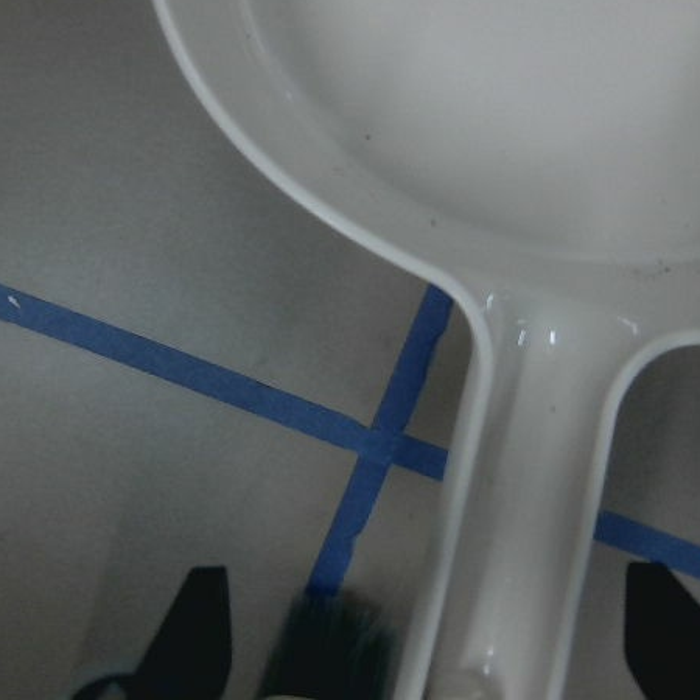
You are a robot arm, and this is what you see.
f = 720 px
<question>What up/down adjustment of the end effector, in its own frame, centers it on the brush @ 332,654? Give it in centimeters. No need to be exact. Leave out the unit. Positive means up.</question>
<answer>-5</answer>
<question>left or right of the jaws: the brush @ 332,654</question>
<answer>left</answer>
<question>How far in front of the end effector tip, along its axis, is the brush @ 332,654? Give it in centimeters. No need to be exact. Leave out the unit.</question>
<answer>6</answer>
